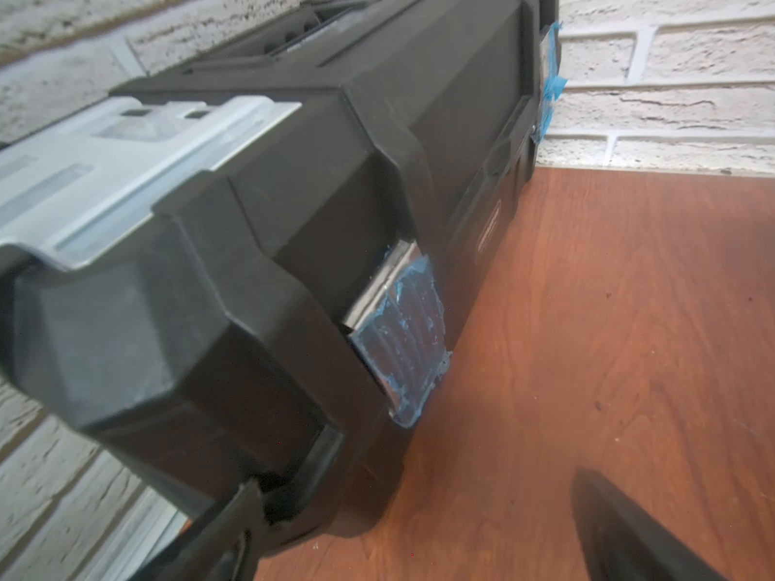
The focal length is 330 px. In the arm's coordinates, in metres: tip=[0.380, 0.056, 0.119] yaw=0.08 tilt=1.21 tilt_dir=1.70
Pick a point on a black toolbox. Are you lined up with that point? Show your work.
Black toolbox: at (267, 226)
Going straight down, the gripper lands at: (453, 542)
Offset right in the image ≈ -0.032 m
Offset up in the image ≈ 0.044 m
Image right, in the arm's axes = (cos(yaw), sin(yaw)) = (cos(0.08), sin(0.08)) = (0.997, 0.080)
Image up, in the arm's axes = (-sin(yaw), cos(yaw)) = (-0.080, 0.997)
Move = offset right × image right + offset up × image up = -0.032 × (0.997, 0.080) + 0.044 × (-0.080, 0.997) = (-0.035, 0.041) m
Target = tip + move = (0.380, 0.056) + (-0.035, 0.041) = (0.345, 0.097) m
Length of the move = √((-0.035)² + 0.041²) = 0.054 m
Lined up (within 0.02 m)? 0.054 ≥ 0.02, so no
